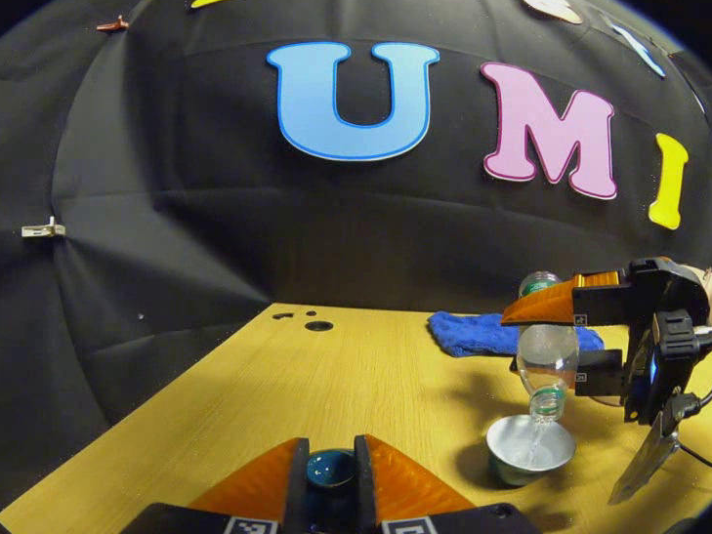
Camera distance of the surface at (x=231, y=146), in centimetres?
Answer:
Roughly 55.2 centimetres
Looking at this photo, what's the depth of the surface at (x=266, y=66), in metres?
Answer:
Roughly 0.485 metres
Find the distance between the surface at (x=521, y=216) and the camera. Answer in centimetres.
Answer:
Roughly 57.1 centimetres
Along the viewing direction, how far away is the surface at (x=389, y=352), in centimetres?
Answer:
Roughly 48.5 centimetres
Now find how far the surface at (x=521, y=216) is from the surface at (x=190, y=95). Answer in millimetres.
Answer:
Roughly 739 millimetres
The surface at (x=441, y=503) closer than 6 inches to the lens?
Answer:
Yes
